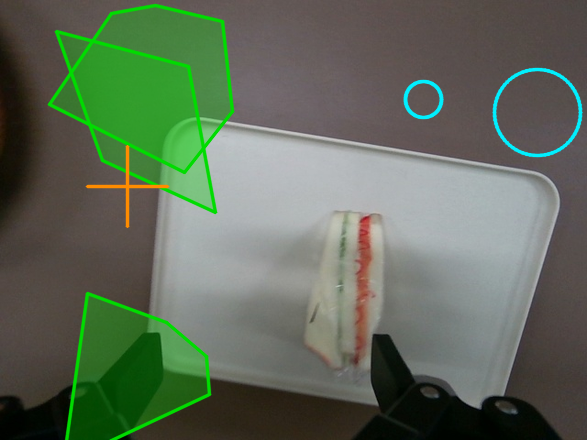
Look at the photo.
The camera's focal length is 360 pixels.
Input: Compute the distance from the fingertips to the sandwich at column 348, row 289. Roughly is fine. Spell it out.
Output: six inches
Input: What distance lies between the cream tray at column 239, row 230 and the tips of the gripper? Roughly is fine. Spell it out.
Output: eight inches
